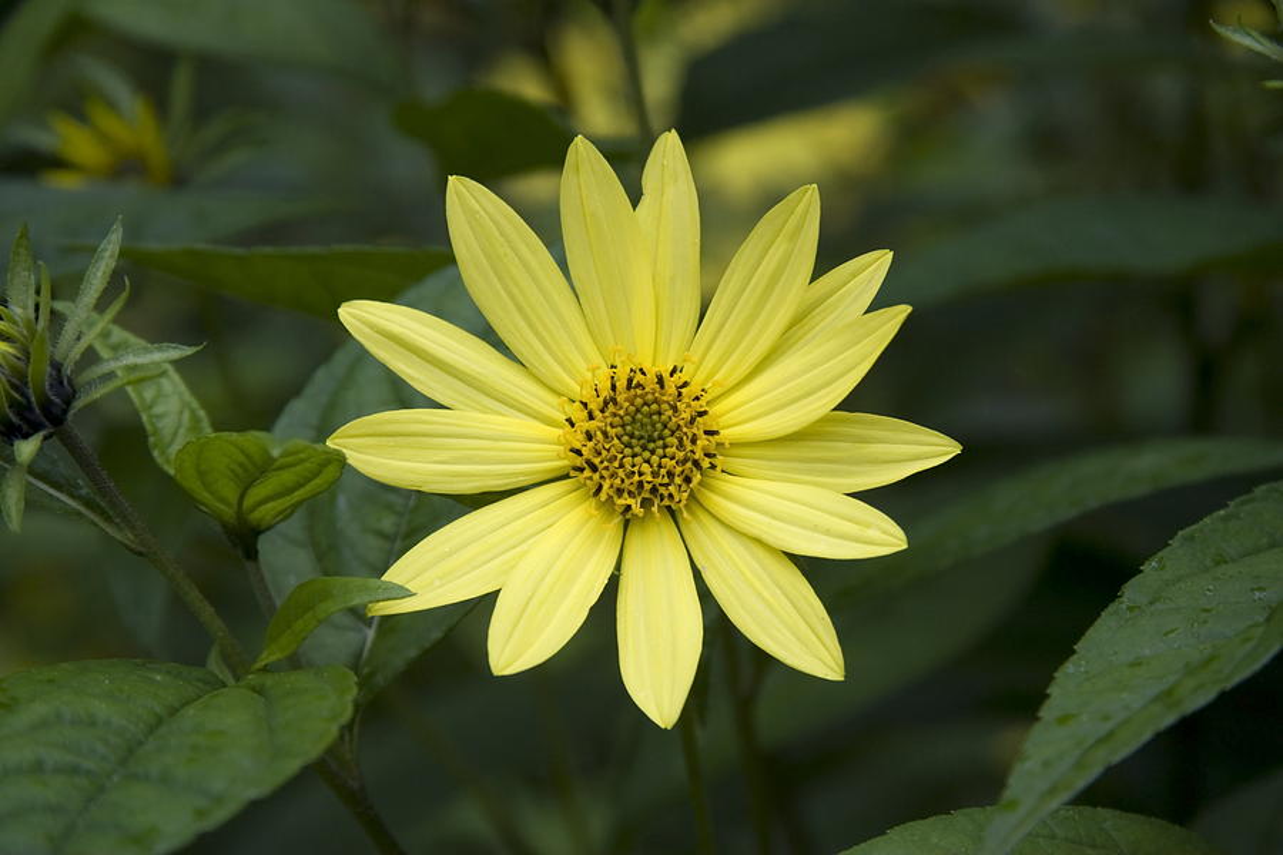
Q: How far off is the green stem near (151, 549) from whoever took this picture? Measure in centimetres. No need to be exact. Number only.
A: 21
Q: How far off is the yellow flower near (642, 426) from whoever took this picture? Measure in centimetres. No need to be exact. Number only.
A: 24
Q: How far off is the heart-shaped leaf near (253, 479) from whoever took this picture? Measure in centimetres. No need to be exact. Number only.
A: 22
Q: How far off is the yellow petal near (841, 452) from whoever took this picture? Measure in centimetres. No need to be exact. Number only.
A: 23
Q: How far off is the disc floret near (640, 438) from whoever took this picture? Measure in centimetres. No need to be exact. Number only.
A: 24
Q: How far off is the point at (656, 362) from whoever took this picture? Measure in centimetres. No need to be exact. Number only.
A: 24
